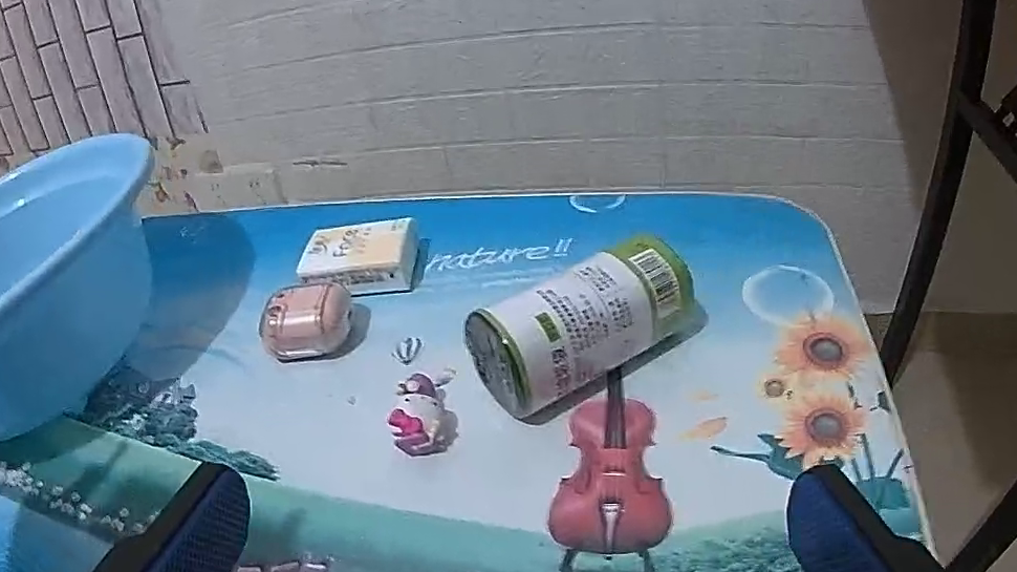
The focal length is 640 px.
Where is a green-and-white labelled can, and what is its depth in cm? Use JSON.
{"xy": [580, 325], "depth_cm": 25.4}
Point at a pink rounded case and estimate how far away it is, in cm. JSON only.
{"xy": [307, 322], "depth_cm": 30.2}
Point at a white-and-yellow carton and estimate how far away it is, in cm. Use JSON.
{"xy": [360, 254], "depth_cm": 35.0}
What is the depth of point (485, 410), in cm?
27.7
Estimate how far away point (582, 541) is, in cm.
22.0
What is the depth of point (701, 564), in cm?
20.4
